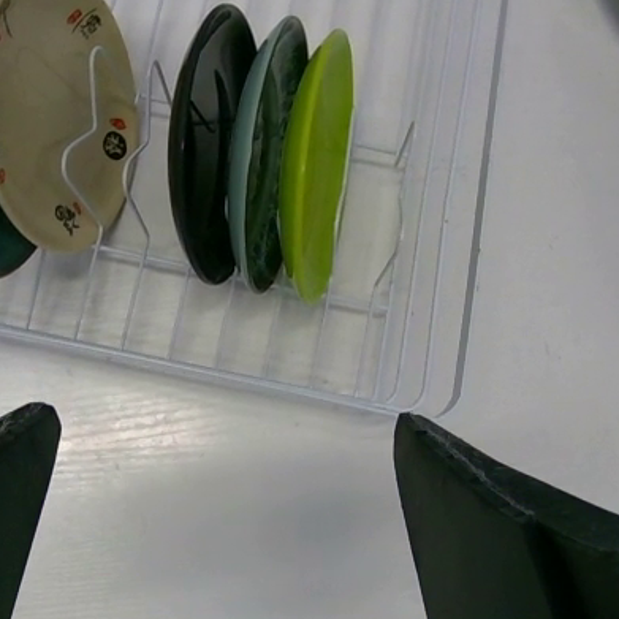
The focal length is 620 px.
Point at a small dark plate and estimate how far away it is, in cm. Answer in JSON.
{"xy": [220, 56], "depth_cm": 30.6}
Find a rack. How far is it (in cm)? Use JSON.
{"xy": [382, 344], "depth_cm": 42.3}
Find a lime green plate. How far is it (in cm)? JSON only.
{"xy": [315, 159], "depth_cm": 30.2}
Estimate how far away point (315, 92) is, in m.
0.286
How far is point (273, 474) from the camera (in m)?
0.402
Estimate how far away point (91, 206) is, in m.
0.383
